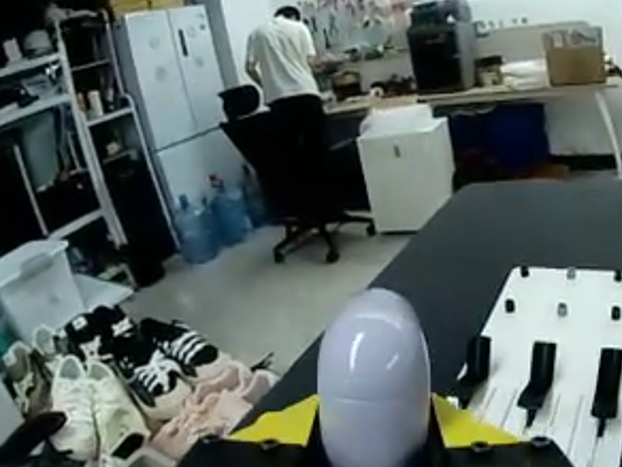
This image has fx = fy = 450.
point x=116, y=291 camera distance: 56in
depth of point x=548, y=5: 98in
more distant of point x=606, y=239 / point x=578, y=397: point x=606, y=239
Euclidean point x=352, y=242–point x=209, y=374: 77in
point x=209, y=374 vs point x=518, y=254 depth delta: 11in
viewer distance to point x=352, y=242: 108in
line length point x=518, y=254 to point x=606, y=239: 5in
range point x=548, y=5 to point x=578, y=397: 122in
